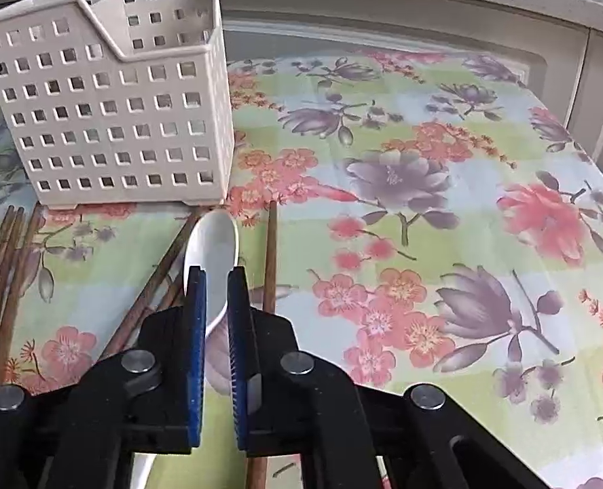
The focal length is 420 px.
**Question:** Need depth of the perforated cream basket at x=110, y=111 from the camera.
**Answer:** ~21.8 centimetres.

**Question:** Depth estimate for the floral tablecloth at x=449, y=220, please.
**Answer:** ~26.9 centimetres.

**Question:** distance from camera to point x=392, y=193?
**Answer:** ~28.8 centimetres.

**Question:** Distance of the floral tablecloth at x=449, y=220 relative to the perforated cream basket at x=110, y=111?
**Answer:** ~22.6 centimetres.

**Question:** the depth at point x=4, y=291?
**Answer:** ~21.9 centimetres.

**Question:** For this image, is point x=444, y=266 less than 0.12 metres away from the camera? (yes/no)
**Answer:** No.

